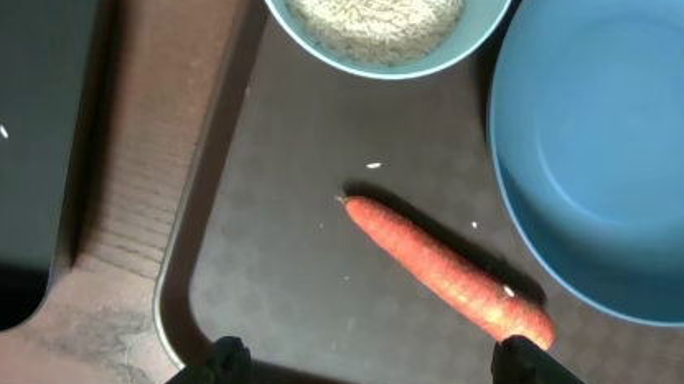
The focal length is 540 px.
Q: I need the width of the carrot at (498, 312).
A: 2.1 cm
Q: What's the physical length of the carrot at (498, 312)?
A: 12.5 cm
Q: How far from the brown serving tray at (277, 279) is the carrot at (498, 312)?
A: 11.4 cm
